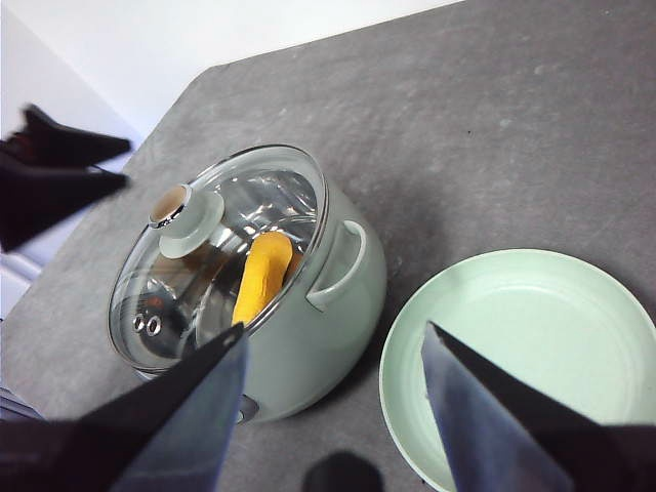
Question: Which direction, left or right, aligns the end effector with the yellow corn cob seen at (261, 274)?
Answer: Left.

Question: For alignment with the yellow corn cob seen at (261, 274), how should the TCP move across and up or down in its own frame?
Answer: Left 0.07 metres and down 0.12 metres.

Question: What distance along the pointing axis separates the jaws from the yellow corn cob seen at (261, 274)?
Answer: About 0.29 metres.

